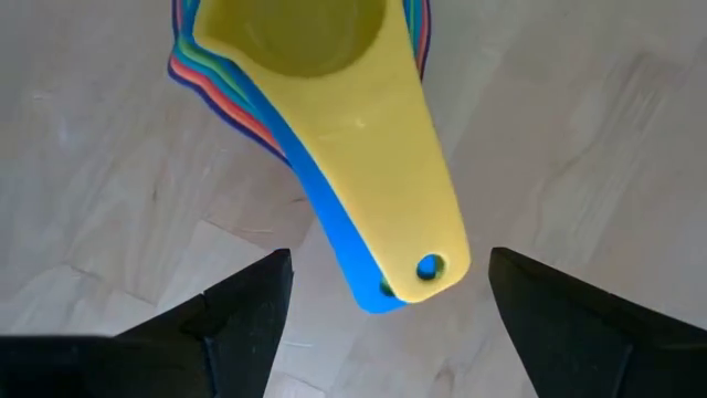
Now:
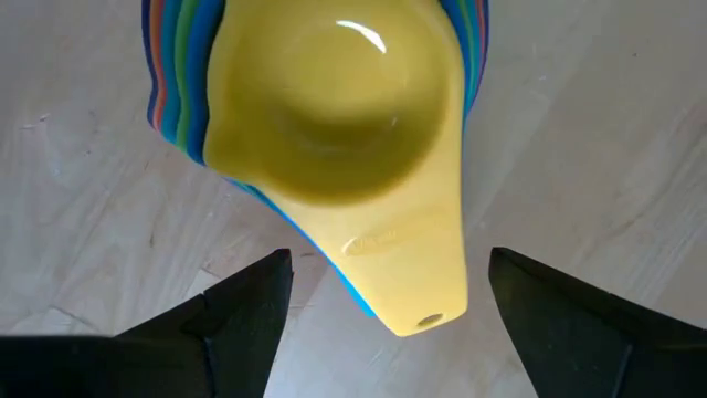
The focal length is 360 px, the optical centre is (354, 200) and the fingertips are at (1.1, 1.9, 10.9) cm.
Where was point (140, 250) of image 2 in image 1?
[144, 205]
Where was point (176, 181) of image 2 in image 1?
[175, 140]
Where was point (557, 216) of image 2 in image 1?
[513, 156]
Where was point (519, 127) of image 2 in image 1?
[475, 79]
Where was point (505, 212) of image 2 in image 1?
[470, 153]
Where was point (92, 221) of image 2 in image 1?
[98, 182]
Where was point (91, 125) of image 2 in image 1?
[94, 94]
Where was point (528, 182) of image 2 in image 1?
[487, 126]
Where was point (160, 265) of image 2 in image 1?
[163, 219]
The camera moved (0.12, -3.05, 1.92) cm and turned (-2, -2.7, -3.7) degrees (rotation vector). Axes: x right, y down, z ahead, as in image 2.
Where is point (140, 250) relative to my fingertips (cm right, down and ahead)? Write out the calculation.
Match in image 1: (144, 205)
Lens distortion: small
Without the rotation = (144, 205) rotated by (2, 2.7, 3.7) degrees = (166, 180)
Parallax in y = 180 − 250 = -70 px
Pixels from centre = 180 − 200 = -20 px
Depth = (focal length × move down − pixels from centre × move ahead) ÷ parallax = (360 × (-3.05) − (-20) × 1.92) ÷ (-70) = (-1098 − (-38.4)) ÷ (-70) = -1059.6 ÷ (-70) = 15.1 cm
Right of the camera = (x − centre x) × depth ÷ focal length = (140 − 354) × 15.1 ÷ 360 = -9.0 cm
Down from the camera = (y − centre y) × depth ÷ focal length = (250 − 200) × 15.1 ÷ 360 = 2.1 cm
Offset = (right, down, depth) − fingertips = (-9.0, 2.1, 15.1) − (1.1, 1.9, 10.9) = (-10.1, 0.2, 4.2) cm
Between the fingers? no
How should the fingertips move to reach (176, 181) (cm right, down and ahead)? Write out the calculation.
Match in image 1: (175, 140)
Lens distortion: small
Without the rotation = (175, 140) rotated by (2, 2.7, 3.7) degrees = (199, 118)
Parallax in y = 118 − 181 = -63 px
Pixels from centre = 118 − 200 = -82 px
Depth = (focal length × move down − pixels from centre × move ahead) ÷ parallax = (360 × (-3.05) − (-82) × 1.92) ÷ (-63) = (-1098 − (-157.44)) ÷ (-63) = -940.56 ÷ (-63) = 14.9 cm
Right of the camera = (x − centre x) × depth ÷ focal length = (176 − 354) × 14.9 ÷ 360 = -7.4 cm
Down from the camera = (y − centre y) × depth ÷ focal length = (181 − 200) × 14.9 ÷ 360 = -0.8 cm
Offset = (right, down, depth) − fingertips = (-7.4, -0.8, 14.9) − (1.1, 1.9, 10.9) = (-8.5, -2.7, 4.0) cm
Between the fingers? no
